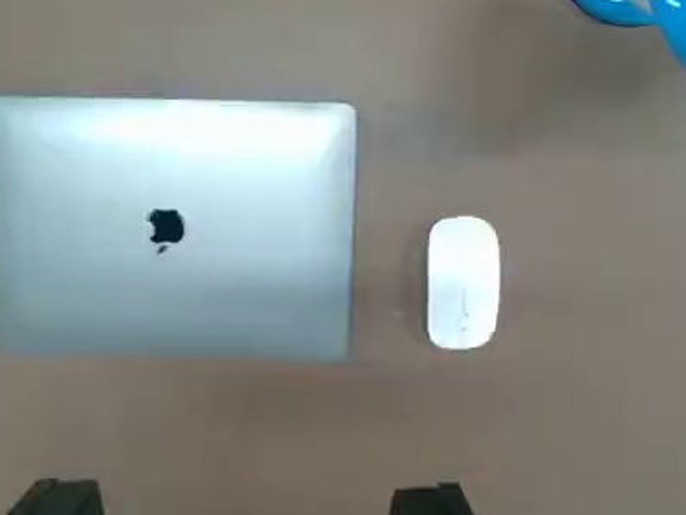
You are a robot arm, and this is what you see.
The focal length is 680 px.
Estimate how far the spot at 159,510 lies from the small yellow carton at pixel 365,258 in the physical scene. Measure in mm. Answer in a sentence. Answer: I can't tell, because I don't see any small yellow carton.
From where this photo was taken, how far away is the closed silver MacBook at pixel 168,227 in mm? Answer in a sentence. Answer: The camera depth at the closed silver MacBook at pixel 168,227 is 551 mm.
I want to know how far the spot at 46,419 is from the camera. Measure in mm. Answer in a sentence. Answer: Looking through the camera, the spot at 46,419 is about 568 mm away.
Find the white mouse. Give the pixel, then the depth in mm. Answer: 461,283, 566 mm
